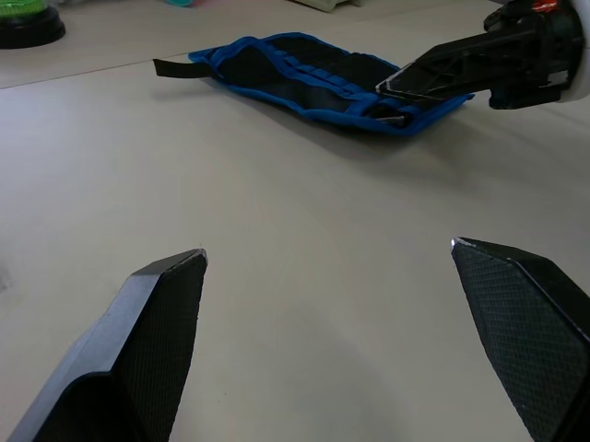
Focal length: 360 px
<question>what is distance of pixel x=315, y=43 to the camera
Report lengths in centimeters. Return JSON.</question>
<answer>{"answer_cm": 35.9}</answer>
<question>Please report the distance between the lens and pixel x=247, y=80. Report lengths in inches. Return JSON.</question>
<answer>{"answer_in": 12.1}</answer>
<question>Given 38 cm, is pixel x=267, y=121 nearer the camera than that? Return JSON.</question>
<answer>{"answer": true}</answer>
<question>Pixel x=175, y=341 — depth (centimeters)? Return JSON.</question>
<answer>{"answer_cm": 7.7}</answer>
